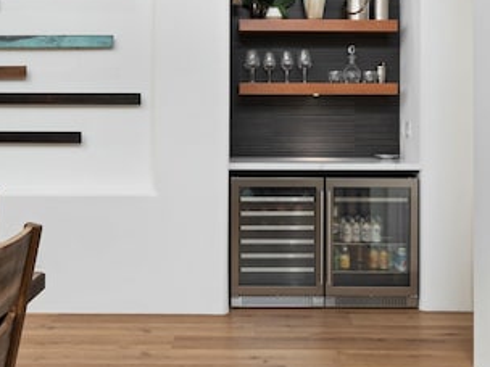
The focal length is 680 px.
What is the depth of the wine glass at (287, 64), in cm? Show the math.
Edge pixels: (287, 49), (287, 83)
Physical size ≈ 21.9 cm
Apparent size = 83 − 49 = 34 px
Distance from the camera = focal length × physical size / apparent size = 680 × 21.9 / 34 = 438.0 cm
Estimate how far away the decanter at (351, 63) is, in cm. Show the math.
Edge pixels: (352, 44), (352, 83)
Physical size ≈ 26.4 cm
Apparent size = 83 − 44 = 39 px
Distance from the camera = focal length × physical size / apparent size = 680 × 26.4 / 39 = 460.3 cm
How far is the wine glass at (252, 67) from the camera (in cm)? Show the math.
Edge pixels: (254, 49), (249, 81)
Physical size ≈ 22.3 cm
Apparent size = √((254 − 249)² + (81 − 49)²) = 32 px
Distance from the camera = focal length × physical size / apparent size = 680 × 22.3 / 32 = 473.9 cm
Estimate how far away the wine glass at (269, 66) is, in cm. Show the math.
Edge pixels: (269, 50), (269, 82)
Physical size ≈ 21.0 cm
Apparent size = 82 − 50 = 32 px
Distance from the camera = focal length × physical size / apparent size = 680 × 21.0 / 32 = 446.2 cm
